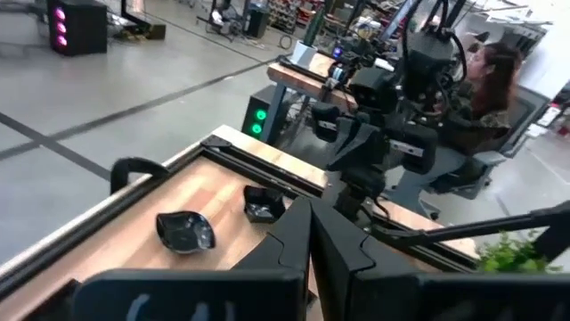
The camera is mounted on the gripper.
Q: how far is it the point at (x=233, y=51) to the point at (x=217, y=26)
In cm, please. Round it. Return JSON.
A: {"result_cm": 91}
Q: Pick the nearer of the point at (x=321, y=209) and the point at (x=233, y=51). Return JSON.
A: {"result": "point at (x=321, y=209)"}
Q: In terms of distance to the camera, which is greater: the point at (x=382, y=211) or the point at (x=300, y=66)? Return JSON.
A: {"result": "point at (x=300, y=66)"}
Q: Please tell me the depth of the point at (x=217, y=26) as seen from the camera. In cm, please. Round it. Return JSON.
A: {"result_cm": 535}
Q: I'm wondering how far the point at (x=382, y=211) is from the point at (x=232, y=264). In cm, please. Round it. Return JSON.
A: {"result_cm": 40}
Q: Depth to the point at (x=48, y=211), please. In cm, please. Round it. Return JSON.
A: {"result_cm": 139}
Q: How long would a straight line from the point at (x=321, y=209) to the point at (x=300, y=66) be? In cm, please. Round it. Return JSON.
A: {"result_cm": 178}
